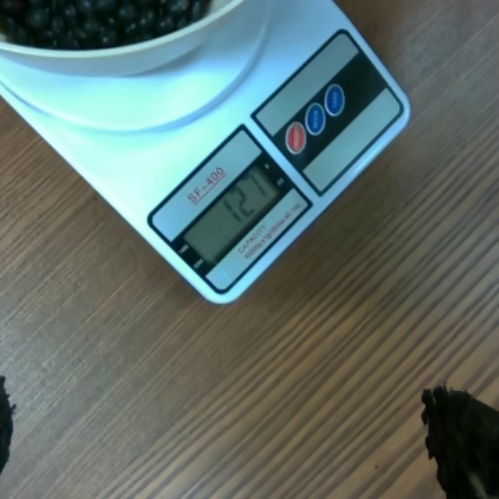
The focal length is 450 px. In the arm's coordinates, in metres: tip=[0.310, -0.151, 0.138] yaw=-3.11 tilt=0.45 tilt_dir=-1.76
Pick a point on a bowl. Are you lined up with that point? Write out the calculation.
Bowl: pixel (32, 56)
Spot straight below the gripper: (198, 307)
Gap right in the picture ≈ -0.054 m
Gap up in the picture ≈ 0.090 m
Picture right, in the arm's axes = (cos(yaw), sin(yaw)) = (cos(-3.11), sin(-3.11)) = (-1.000, -0.032)
Picture up, in the arm's axes = (-sin(yaw), cos(yaw)) = (0.032, -1.000)
Move = gap right × picture right + gap up × picture up = -0.054 × (-1.000, -0.032) + 0.090 × (0.032, -1.000) = (0.057, -0.088) m
Goal = tip + move = (0.310, -0.151) + (0.057, -0.088) = (0.367, -0.239) m
Distance to move = √(0.057² + (-0.088)²) = 0.105 m
Lined up (within 0.02 m)? 0.105 ≥ 0.02, so no
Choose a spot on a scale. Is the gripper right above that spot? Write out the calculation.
Scale: pixel (221, 143)
Spot straight below the gripper: (198, 307)
Gap right in the picture ≈ 0.010 m
Gap up in the picture ≈ 0.084 m
Picture right, in the arm's axes = (cos(yaw), sin(yaw)) = (cos(-3.11), sin(-3.11)) = (-1.000, -0.032)
Picture up, in the arm's axes = (-sin(yaw), cos(yaw)) = (0.032, -1.000)
Move = gap right × picture right + gap up × picture up = 0.010 × (-1.000, -0.032) + 0.084 × (0.032, -1.000) = (-0.007, -0.084) m
Goal = tip + move = (0.310, -0.151) + (-0.007, -0.084) = (0.303, -0.235) m
Distance to move = √((-0.007)² + (-0.084)²) = 0.084 m
Lined up (within 0.02 m)? 0.084 ≥ 0.02, so no
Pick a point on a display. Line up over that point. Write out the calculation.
Display: pixel (246, 201)
Spot straight below the gripper: (198, 307)
Gap right in the picture ≈ 0.023 m
Gap up in the picture ≈ 0.056 m
Picture right, in the arm's axes = (cos(yaw), sin(yaw)) = (cos(-3.11), sin(-3.11)) = (-1.000, -0.032)
Picture up, in the arm's axes = (-sin(yaw), cos(yaw)) = (0.032, -1.000)
Move = gap right × picture right + gap up × picture up = 0.023 × (-1.000, -0.032) + 0.056 × (0.032, -1.000) = (-0.021, -0.057) m
Goal = tip + move = (0.310, -0.151) + (-0.021, -0.057) = (0.289, -0.208) m
Distance to move = √((-0.021)² + (-0.057)²) = 0.061 m
Lined up before the move (within 0.02 m)? 0.061 ≥ 0.02, so no
